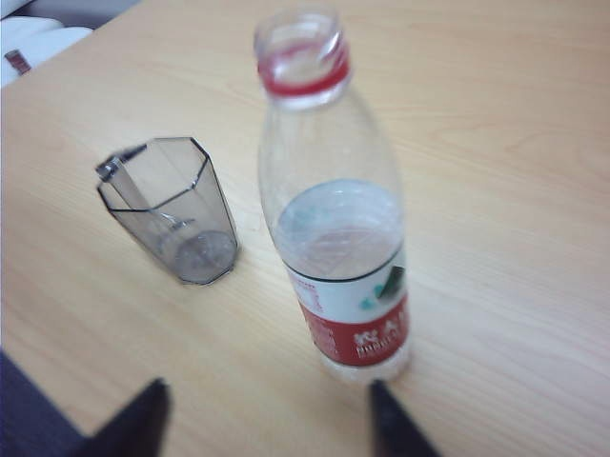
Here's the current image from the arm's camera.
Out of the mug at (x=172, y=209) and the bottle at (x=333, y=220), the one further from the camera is the mug.
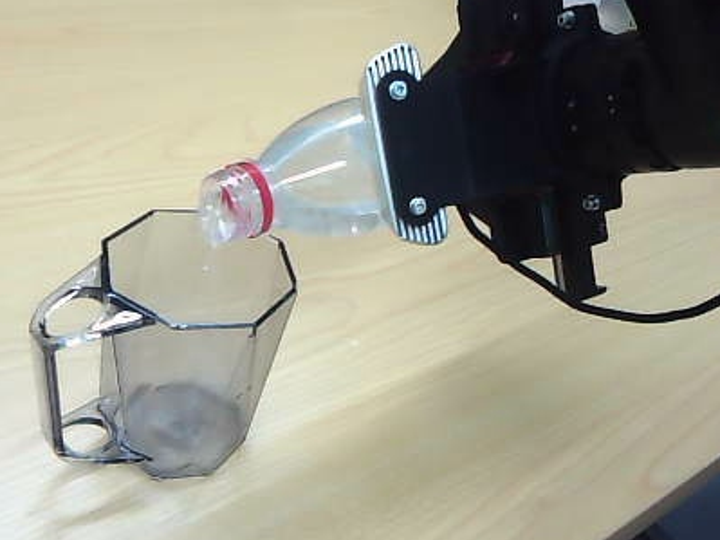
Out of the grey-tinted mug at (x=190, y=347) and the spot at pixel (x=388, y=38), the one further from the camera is the spot at pixel (x=388, y=38).
